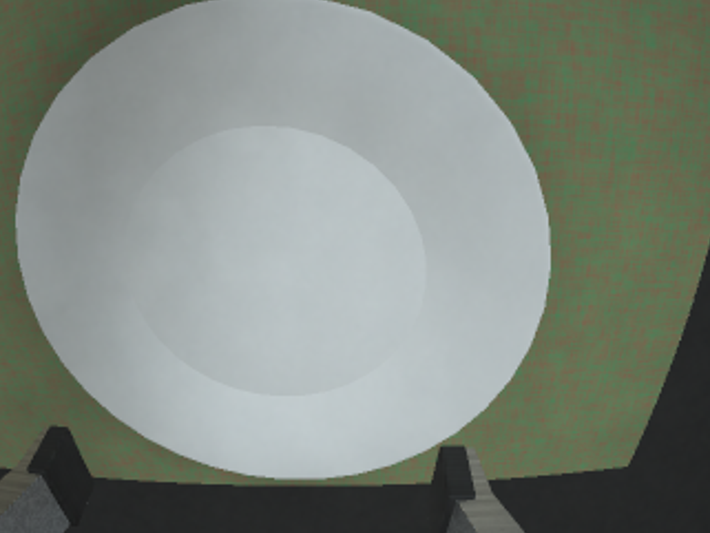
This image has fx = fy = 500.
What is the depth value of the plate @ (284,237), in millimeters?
218

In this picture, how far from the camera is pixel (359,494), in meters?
1.352

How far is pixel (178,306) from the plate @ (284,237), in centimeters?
6.6

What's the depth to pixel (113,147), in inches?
7.5

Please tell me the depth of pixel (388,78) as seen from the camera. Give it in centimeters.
17.6

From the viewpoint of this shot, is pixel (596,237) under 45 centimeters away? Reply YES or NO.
YES.

